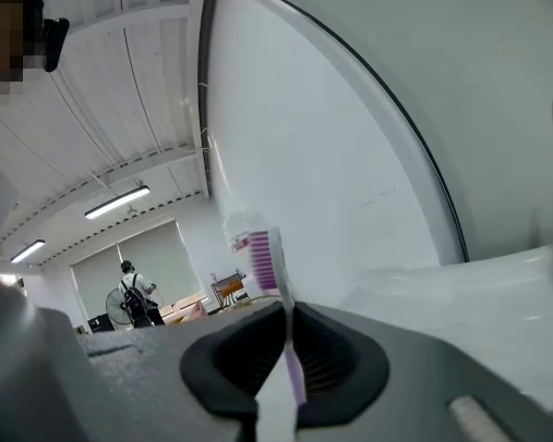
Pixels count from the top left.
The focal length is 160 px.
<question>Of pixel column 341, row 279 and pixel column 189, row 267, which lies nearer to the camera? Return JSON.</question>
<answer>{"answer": "pixel column 341, row 279"}</answer>
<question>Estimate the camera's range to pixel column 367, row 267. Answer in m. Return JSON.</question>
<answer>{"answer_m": 0.455}</answer>
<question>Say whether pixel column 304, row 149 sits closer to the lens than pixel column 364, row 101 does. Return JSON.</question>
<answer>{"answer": false}</answer>
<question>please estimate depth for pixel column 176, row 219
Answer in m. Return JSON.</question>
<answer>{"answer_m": 3.731}</answer>
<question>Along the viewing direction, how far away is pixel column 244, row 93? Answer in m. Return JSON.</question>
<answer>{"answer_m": 0.751}</answer>
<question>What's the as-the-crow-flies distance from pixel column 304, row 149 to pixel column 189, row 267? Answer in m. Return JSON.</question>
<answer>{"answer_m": 4.128}</answer>
